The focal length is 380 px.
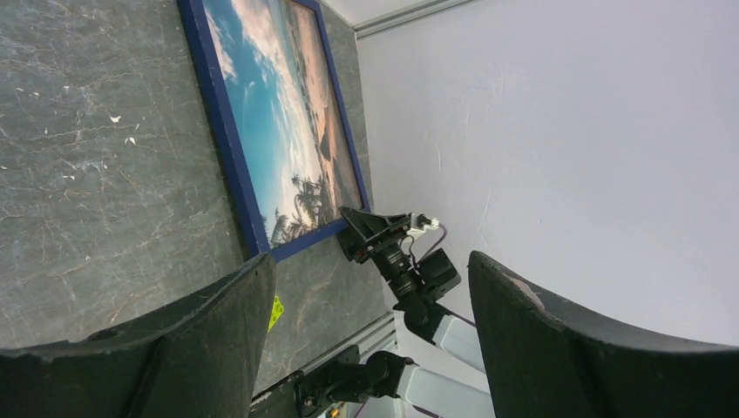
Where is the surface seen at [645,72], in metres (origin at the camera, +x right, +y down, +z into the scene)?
(0.529, -0.270, 0.731)

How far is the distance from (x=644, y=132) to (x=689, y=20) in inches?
8.48

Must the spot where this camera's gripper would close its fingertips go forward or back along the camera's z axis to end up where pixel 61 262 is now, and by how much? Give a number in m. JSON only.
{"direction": "forward", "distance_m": 0.176}

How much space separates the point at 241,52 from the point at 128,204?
0.944 ft

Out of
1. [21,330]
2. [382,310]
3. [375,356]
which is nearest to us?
[21,330]

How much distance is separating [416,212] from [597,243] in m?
0.39

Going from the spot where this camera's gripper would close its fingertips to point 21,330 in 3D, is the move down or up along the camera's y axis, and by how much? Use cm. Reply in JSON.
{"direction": "down", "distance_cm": 7.7}

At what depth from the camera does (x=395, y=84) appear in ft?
3.06

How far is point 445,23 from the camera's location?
886 mm

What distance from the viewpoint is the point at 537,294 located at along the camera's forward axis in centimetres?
9.6

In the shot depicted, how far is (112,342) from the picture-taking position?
0.06 m

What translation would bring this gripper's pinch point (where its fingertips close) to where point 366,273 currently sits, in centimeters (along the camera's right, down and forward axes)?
(-1.9, 12.4, 69.8)

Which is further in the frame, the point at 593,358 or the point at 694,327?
the point at 694,327

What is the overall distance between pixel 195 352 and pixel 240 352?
28 mm

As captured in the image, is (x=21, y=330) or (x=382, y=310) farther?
(x=382, y=310)

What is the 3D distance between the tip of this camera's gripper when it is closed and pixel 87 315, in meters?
0.33

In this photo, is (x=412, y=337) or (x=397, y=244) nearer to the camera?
(x=397, y=244)

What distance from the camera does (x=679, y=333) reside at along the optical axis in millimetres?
713

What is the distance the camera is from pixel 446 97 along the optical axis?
2.907ft

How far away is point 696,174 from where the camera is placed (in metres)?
0.70

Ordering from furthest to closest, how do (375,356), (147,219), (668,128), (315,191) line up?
(668,128) → (315,191) → (375,356) → (147,219)

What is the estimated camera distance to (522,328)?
0.09 metres

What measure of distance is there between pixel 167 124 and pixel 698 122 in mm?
892

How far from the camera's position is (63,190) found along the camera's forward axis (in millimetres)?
333

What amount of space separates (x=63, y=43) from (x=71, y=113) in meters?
0.07

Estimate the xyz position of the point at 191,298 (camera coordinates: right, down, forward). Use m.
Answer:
(-0.046, 0.022, 0.094)

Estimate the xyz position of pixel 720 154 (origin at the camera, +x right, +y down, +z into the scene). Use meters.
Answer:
(0.638, -0.104, 0.690)
